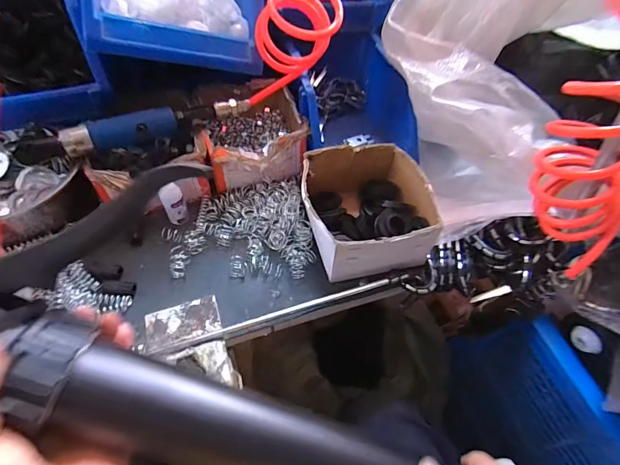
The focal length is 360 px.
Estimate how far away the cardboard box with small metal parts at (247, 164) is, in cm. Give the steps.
Endpoints: (213, 179), (308, 128)
True size ≈ 15.6 cm
Apparent size = √((308 - 213)² + (179 - 128)²) = 108 px
Distance = focal length × true size / apparent size = 360 × 15.6 / 108 = 52.0 cm
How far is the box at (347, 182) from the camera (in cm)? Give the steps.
Endpoints: (306, 212), (439, 212)
True size ≈ 16.2 cm
Apparent size = 439 - 306 = 133 px
Distance = focal length × true size / apparent size = 360 × 16.2 / 133 = 43.8 cm
